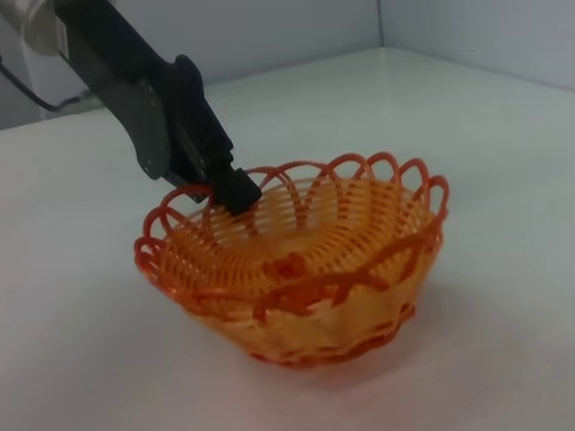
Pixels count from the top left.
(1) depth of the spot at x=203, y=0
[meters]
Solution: approximately 0.859 m
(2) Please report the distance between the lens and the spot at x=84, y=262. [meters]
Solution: approximately 0.485 m
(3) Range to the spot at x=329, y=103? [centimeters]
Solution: approximately 74.6 cm
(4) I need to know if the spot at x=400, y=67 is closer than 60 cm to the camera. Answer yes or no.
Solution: no
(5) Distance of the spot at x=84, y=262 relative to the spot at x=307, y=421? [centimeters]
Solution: approximately 21.8 cm
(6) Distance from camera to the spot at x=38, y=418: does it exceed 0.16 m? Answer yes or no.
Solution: yes
